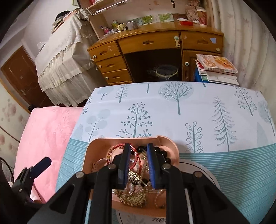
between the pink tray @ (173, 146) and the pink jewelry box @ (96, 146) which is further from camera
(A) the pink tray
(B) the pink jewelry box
B
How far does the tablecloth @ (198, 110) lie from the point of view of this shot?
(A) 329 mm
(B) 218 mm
B
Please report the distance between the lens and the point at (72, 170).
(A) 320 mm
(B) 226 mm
B
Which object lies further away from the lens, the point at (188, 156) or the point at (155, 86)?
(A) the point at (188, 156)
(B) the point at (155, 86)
B
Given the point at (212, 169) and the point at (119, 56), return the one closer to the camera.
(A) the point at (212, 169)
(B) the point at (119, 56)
A
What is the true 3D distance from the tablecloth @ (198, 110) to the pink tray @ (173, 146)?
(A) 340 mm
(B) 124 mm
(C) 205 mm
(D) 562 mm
B
